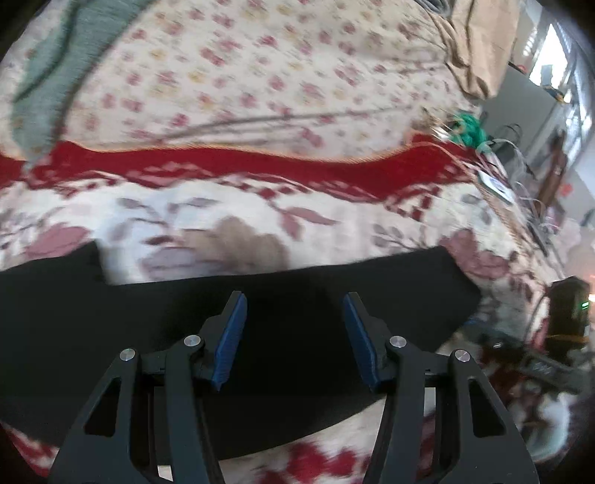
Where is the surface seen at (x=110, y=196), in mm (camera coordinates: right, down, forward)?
(-219, -56, 204)

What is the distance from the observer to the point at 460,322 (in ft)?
0.683

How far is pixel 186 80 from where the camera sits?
0.926ft

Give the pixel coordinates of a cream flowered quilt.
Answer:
(260, 75)

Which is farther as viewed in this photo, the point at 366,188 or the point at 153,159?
the point at 366,188

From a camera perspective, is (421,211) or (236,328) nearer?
(236,328)

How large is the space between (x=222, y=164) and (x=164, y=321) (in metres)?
0.255

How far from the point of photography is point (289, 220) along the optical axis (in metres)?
0.254

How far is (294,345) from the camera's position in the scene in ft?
0.450

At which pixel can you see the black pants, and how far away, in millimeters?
(290,335), 141 millimeters

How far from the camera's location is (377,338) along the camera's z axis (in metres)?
0.080

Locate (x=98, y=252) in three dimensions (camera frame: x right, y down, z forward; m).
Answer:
(-0.180, 0.008, 0.152)

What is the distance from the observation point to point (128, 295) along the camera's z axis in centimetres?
12.0

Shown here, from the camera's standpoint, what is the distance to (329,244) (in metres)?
0.242

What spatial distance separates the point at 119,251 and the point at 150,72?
12.96 inches

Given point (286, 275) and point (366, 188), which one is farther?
point (366, 188)

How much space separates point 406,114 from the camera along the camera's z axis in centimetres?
41.6

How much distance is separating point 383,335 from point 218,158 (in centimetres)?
32.8

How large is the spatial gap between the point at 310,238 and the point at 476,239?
10.91 inches
